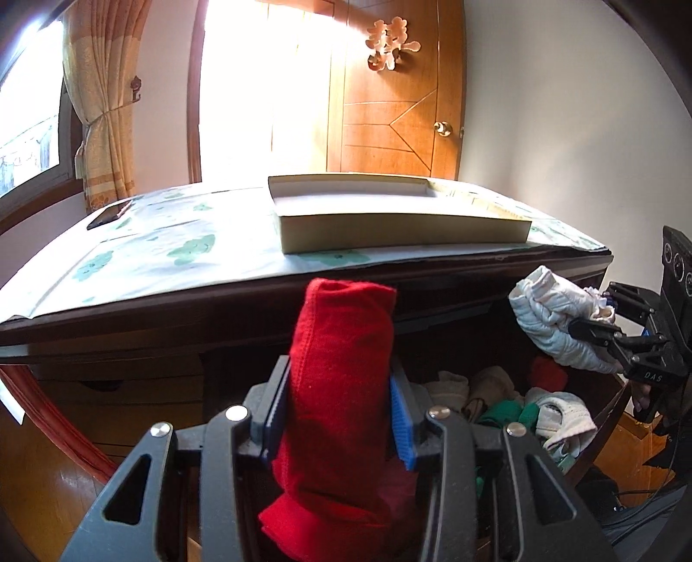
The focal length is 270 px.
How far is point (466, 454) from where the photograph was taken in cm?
5.6

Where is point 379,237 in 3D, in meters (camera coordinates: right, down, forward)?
(0.034, -0.049, 0.216)

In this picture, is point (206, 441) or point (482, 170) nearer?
point (206, 441)

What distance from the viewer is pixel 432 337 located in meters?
0.351

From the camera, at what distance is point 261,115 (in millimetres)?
1128

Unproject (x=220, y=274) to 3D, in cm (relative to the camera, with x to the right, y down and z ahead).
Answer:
(-7.8, -1.4, 16.2)

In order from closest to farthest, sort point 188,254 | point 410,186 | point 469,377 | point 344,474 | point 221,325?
point 344,474
point 221,325
point 188,254
point 469,377
point 410,186

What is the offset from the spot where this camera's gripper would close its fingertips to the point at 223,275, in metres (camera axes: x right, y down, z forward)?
(-0.075, -0.048, 0.030)

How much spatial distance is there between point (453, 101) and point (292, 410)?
1.157 metres

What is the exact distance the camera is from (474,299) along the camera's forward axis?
242 millimetres

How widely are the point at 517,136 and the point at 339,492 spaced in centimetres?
118.3

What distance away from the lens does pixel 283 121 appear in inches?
48.59

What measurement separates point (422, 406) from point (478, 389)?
0.634ft

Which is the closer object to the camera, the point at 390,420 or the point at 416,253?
the point at 390,420

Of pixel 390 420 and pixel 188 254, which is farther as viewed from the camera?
pixel 188 254

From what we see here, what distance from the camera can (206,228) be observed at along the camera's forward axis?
0.802 ft

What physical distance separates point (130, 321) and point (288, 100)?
1.535 m

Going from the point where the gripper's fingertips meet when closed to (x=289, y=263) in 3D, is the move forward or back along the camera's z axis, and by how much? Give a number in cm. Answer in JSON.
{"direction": "forward", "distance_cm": 4.7}

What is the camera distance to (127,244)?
21.7cm

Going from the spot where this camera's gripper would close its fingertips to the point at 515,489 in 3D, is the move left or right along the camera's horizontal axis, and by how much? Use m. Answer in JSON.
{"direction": "right", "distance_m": 0.044}

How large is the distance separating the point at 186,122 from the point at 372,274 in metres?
1.150

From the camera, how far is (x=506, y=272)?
9.05 inches

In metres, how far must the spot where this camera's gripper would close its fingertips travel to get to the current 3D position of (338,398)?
0.038

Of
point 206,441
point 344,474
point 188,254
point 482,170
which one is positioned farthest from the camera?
point 482,170

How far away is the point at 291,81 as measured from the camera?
1119 millimetres

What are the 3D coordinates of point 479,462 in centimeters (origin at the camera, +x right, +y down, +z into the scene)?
(4.3, 5.1, 6.1)

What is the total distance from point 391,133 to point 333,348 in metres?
1.214
